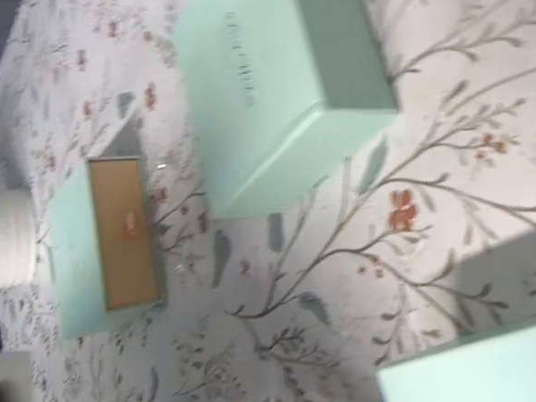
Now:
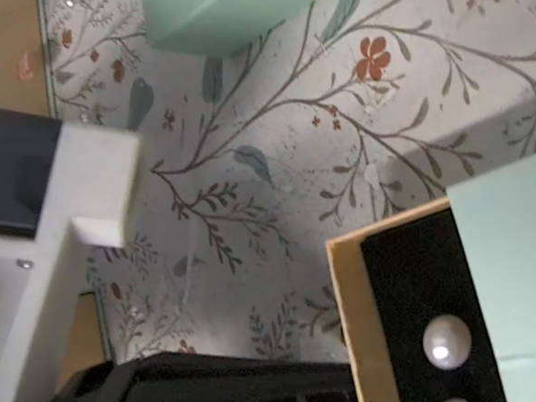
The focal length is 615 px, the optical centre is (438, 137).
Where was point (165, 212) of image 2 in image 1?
[249, 354]
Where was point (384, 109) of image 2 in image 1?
[417, 258]
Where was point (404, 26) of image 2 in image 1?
[426, 178]
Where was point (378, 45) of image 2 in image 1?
[406, 197]
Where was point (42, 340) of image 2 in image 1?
moved
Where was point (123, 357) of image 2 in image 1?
out of view
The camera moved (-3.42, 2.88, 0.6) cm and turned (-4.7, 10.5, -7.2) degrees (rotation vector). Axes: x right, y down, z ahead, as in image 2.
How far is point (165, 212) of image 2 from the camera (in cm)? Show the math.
Match in image 1: (249, 354)
Lens distortion: small, but non-square pixels can throw off triangulation
Estimated depth: about 29.3 cm
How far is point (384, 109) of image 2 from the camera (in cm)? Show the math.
Match in image 1: (417, 258)
Lens distortion: small, but non-square pixels can throw off triangulation
Estimated depth: about 21.9 cm
